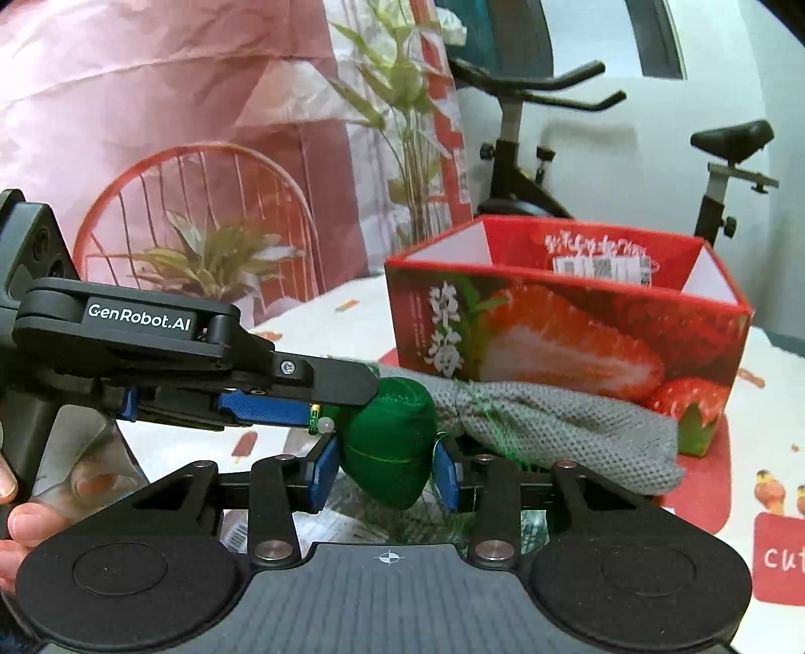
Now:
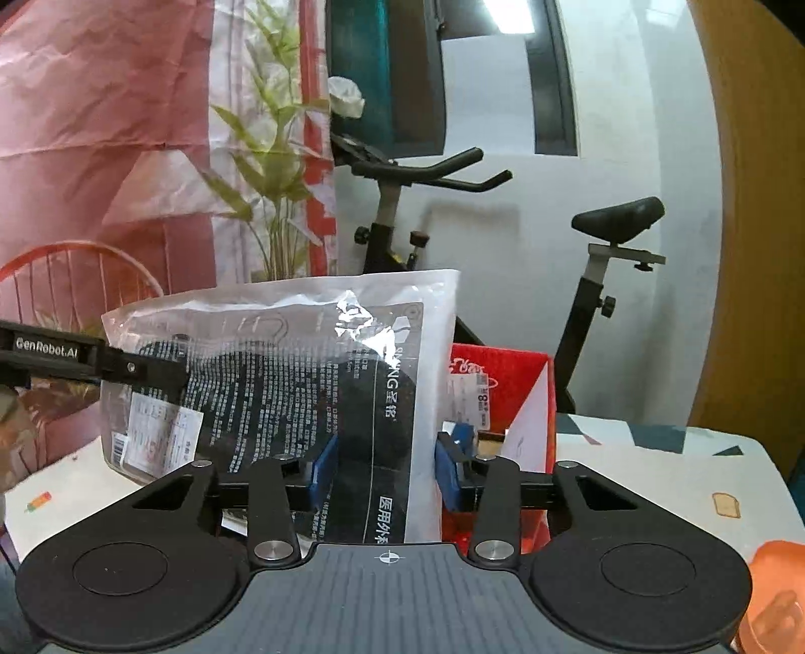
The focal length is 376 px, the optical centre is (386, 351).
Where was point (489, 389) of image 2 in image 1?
[651, 273]
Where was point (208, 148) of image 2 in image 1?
[334, 60]
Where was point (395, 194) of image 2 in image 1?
[517, 111]
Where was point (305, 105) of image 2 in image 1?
[418, 25]
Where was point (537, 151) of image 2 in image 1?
[645, 74]
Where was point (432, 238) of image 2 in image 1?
[557, 154]
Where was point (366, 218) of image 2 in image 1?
[489, 135]
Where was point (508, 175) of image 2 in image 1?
[623, 95]
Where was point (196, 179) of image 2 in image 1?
[327, 88]
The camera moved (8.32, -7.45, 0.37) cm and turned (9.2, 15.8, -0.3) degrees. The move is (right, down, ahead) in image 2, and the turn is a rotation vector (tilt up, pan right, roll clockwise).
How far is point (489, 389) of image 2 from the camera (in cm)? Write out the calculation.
In image 1: (651, 273)
Lens distortion: too large to triangulate
Depth by eye ≈ 44.3 cm
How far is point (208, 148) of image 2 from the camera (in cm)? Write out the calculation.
In image 1: (334, 60)
Lens distortion: too large to triangulate
Depth by eye ≈ 57.0 cm
